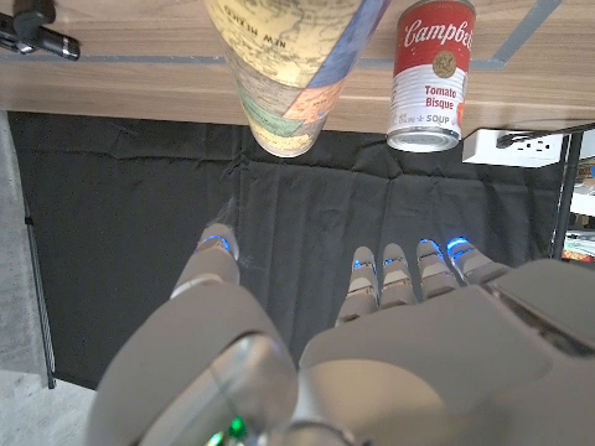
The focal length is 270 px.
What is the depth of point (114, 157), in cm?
82.2
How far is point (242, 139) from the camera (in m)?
0.727
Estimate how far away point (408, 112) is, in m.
0.237
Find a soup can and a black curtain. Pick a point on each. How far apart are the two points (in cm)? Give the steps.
Soup can: at (429, 74), depth: about 22.8 cm
Black curtain: at (143, 211), depth: about 83.6 cm
Gap across the image: about 62.6 cm
Depth gap = 83.6 - 22.8 = 60.8 cm
Total distance = sqrt(gap across the image^2 + depth gap^2) = sqrt(62.6^2 + 60.8^2) = 87.3 cm
